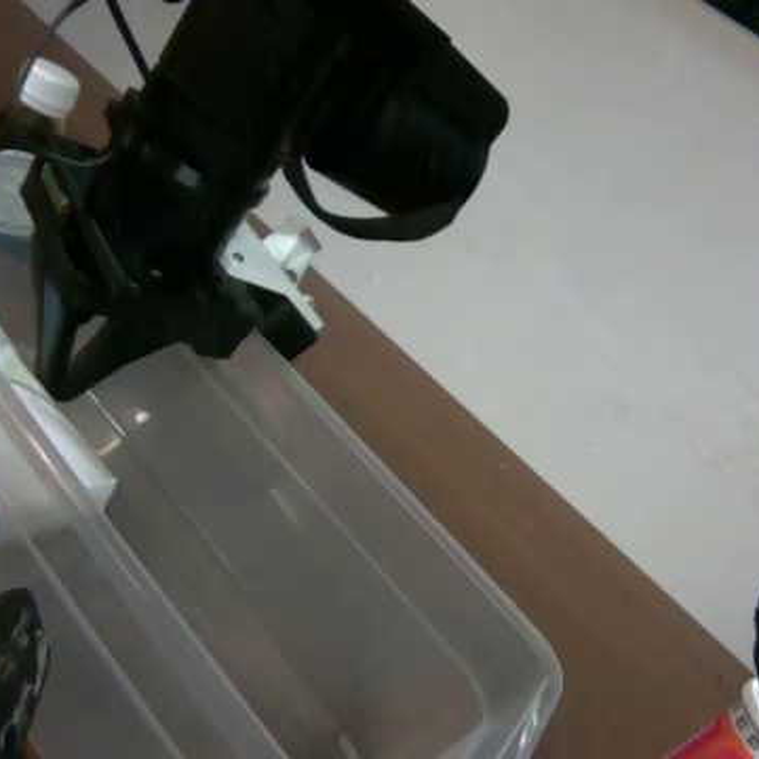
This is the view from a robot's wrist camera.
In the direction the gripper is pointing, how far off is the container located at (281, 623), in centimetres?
16.9cm
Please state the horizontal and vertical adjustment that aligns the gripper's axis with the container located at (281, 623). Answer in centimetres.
left 4.5cm / down 16.5cm
